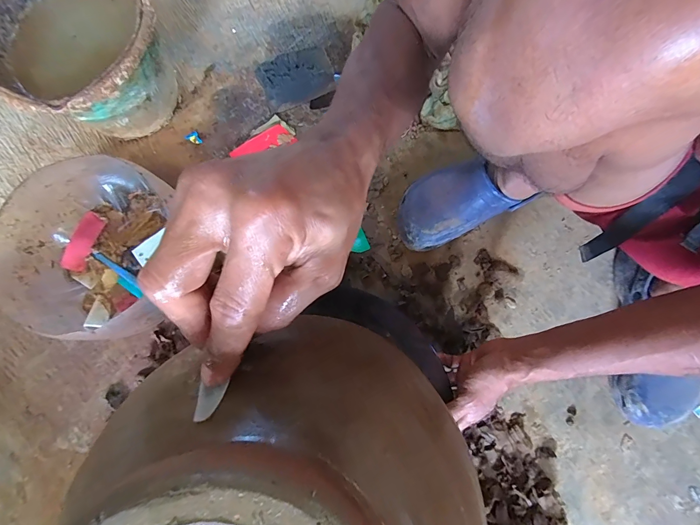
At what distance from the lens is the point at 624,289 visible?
500 mm

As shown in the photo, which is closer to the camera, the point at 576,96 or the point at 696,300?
the point at 576,96

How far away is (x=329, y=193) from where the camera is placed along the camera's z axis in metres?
0.165

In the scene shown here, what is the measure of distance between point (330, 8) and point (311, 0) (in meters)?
0.042

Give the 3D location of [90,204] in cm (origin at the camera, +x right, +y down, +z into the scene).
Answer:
(-41.7, -9.2, 54.5)

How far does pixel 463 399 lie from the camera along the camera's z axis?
395 mm

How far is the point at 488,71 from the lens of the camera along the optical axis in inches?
6.09

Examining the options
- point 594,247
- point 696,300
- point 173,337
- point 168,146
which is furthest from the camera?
point 168,146

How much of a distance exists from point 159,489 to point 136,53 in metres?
0.517

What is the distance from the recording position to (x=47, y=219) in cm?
50.5

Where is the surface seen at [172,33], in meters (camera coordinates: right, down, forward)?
(-0.330, -0.425, 0.630)

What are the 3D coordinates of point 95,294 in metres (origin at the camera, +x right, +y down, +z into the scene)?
(-0.393, 0.050, 0.524)

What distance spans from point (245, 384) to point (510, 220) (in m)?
0.506

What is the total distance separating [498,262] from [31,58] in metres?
0.776

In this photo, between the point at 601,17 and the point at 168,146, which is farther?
the point at 168,146

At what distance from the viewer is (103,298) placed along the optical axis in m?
0.522

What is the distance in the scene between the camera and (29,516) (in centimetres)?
48.0

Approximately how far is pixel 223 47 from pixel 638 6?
0.677 metres

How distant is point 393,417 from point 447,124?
20.87 inches

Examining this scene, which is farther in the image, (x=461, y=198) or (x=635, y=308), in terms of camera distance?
(x=461, y=198)

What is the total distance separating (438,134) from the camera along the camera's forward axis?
1.913ft

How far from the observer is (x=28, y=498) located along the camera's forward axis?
0.486 metres

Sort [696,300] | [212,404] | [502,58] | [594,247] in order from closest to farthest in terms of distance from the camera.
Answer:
[502,58] < [212,404] < [696,300] < [594,247]
